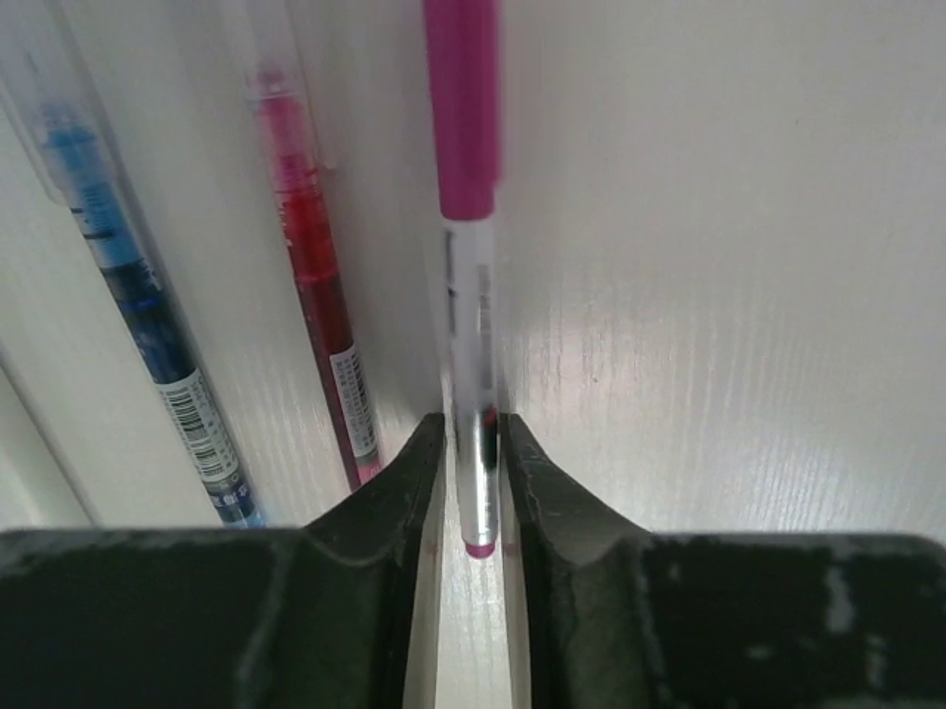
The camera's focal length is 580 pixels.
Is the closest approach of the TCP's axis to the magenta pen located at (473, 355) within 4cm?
yes

